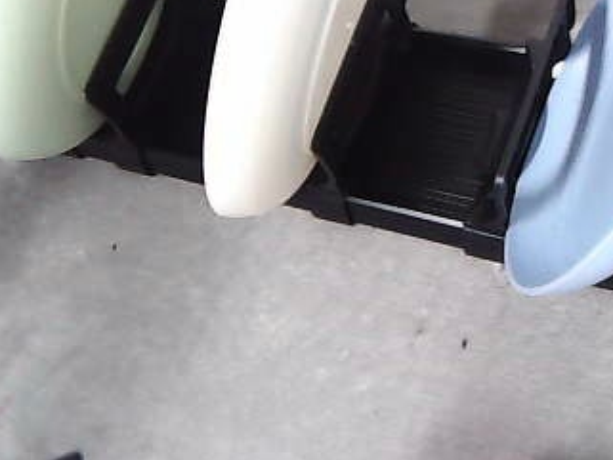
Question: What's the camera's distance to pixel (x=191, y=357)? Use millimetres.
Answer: 465 millimetres

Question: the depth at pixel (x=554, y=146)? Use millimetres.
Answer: 423 millimetres

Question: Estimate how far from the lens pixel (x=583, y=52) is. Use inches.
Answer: 17 inches

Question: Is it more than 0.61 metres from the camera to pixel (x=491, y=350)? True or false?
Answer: False

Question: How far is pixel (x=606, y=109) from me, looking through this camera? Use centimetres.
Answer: 40 centimetres

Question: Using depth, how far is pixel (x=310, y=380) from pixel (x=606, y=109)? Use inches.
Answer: 8 inches

